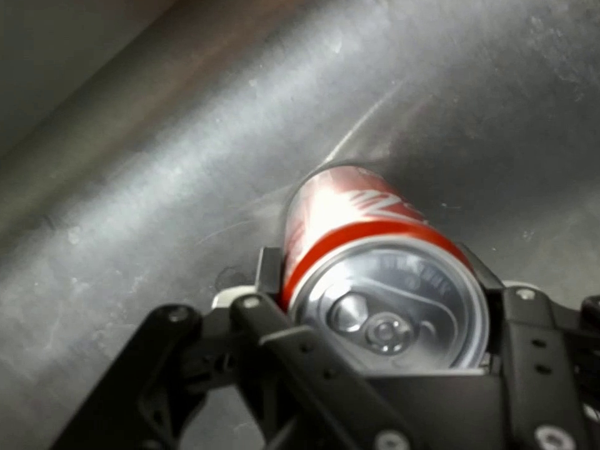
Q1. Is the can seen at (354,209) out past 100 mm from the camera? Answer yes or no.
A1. Yes

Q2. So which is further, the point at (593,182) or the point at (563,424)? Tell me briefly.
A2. Farther: the point at (593,182)

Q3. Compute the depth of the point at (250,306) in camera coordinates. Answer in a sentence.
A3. It's roughly 121 mm from the lens.

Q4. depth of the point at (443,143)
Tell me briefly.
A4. 215 mm or so.

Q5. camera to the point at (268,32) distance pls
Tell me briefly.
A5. Roughly 200 mm from the viewpoint.

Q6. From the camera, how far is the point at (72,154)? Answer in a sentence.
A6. The point at (72,154) sits about 197 mm away.

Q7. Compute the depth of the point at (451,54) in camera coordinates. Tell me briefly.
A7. Around 204 mm.

